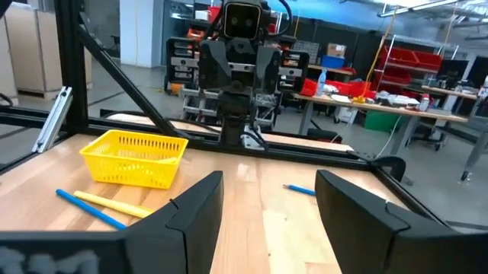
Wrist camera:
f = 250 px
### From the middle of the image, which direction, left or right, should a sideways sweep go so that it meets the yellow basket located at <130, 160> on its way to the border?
left

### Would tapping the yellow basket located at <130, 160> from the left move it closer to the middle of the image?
yes

